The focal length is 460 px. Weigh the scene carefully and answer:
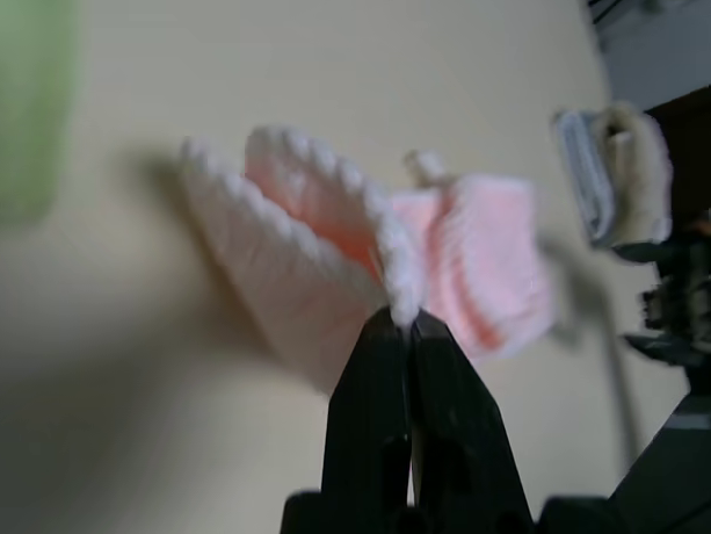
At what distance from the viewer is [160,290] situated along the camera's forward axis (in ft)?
0.584

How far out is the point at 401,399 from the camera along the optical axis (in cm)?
8.0

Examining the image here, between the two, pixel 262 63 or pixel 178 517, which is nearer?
pixel 178 517

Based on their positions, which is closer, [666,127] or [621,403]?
[621,403]

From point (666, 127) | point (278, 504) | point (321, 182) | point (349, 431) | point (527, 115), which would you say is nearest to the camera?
point (349, 431)

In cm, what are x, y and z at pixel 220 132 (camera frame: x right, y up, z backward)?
(-6.3, 6.2, -21.4)

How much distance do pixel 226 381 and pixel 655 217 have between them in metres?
0.502

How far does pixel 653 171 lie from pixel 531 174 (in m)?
0.164

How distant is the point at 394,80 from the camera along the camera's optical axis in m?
0.326

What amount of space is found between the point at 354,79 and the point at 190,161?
0.586 feet

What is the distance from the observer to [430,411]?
0.077 metres

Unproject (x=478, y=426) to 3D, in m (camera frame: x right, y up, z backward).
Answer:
(0.020, -0.026, -0.075)

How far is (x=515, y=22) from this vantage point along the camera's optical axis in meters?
0.534

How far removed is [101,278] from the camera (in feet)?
0.539

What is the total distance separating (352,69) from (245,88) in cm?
9.1

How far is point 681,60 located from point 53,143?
1851mm

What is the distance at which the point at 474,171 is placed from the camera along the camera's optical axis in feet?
1.241

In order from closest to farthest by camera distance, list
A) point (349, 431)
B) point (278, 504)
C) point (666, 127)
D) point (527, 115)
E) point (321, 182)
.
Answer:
1. point (349, 431)
2. point (321, 182)
3. point (278, 504)
4. point (527, 115)
5. point (666, 127)

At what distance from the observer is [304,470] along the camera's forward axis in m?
0.204

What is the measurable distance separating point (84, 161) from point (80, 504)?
11.8 centimetres

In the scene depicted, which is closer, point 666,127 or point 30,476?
point 30,476

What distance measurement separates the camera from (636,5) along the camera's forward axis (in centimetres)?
151.5

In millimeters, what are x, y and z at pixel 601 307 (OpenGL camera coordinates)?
(281, -46, -520)
